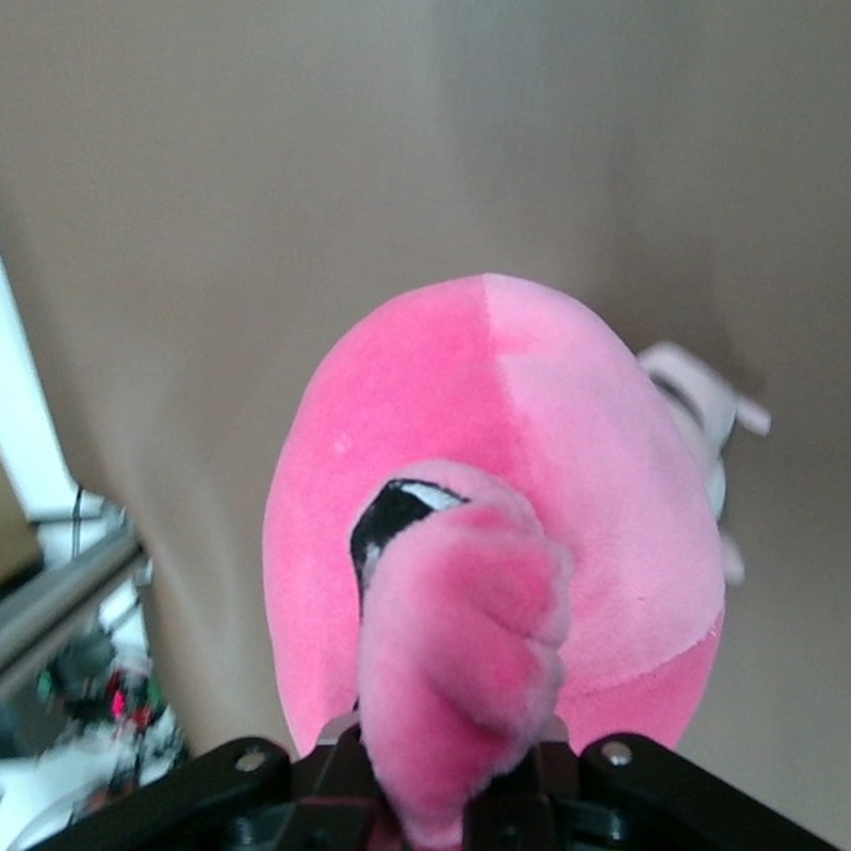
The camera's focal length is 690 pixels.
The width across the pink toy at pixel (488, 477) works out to 5 inches.
